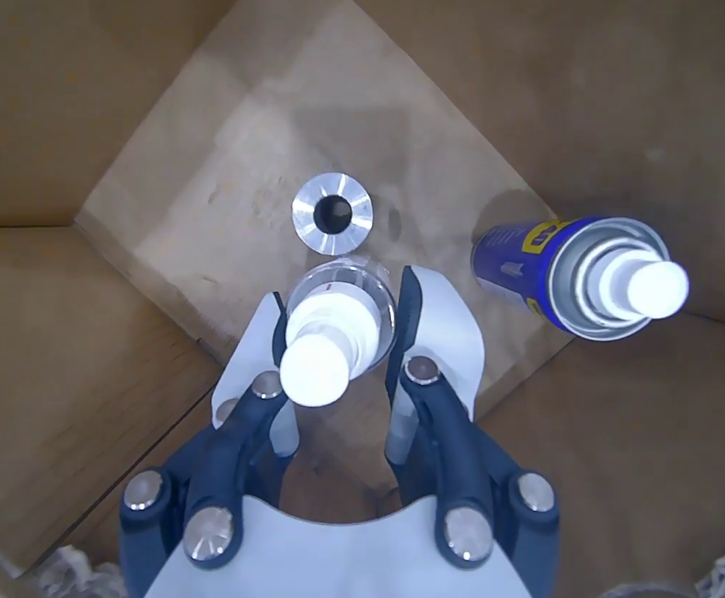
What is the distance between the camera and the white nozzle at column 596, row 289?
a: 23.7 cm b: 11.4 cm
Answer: b: 11.4 cm
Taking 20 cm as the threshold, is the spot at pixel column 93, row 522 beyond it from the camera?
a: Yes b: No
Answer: b: No
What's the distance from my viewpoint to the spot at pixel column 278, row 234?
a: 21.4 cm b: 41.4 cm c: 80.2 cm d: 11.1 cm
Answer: a: 21.4 cm
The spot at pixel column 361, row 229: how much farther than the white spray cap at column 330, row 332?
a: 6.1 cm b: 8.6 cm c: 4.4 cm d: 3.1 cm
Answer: b: 8.6 cm
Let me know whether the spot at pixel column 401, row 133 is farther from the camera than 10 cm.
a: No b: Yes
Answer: b: Yes
